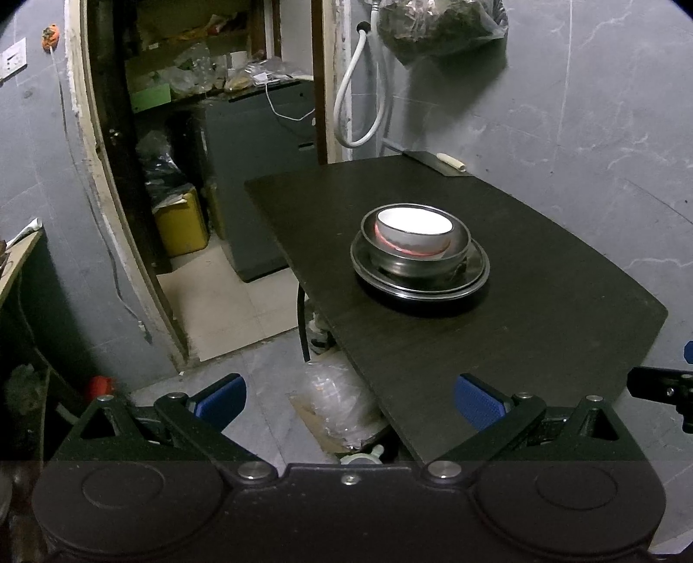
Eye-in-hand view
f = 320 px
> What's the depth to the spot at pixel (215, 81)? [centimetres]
154.9 centimetres
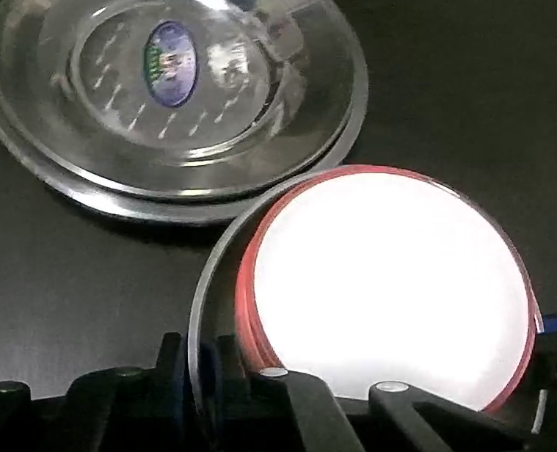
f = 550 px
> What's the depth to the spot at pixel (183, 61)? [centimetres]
23.8 centimetres
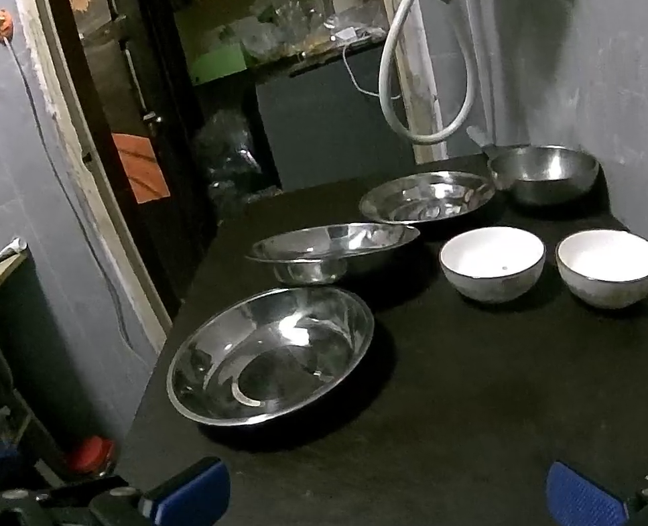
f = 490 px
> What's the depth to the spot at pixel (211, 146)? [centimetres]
199.7 centimetres
